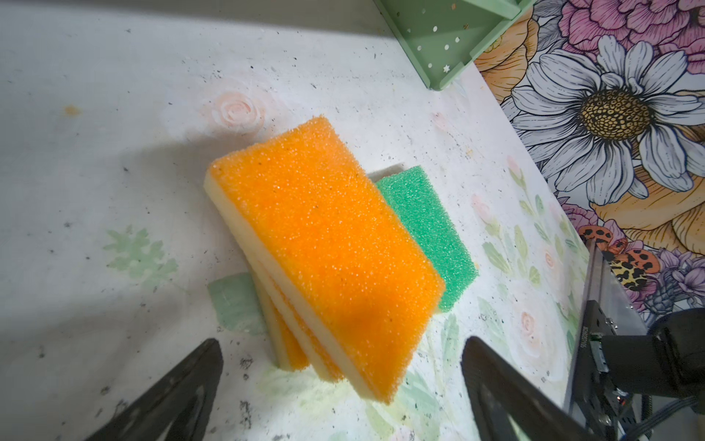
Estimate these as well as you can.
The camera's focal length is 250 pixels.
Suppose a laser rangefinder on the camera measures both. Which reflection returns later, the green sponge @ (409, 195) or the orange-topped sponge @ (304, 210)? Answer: The green sponge
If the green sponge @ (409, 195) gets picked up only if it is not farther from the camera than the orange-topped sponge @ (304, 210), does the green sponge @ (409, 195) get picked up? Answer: No
